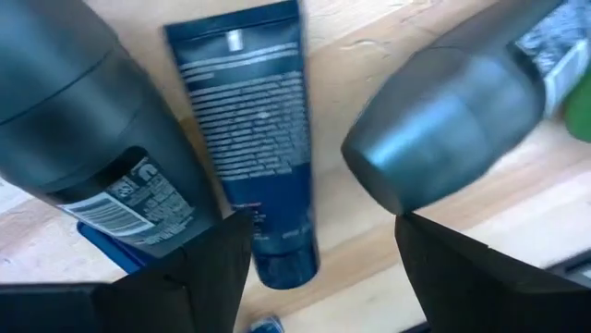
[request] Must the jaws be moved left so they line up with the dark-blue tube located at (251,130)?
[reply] yes
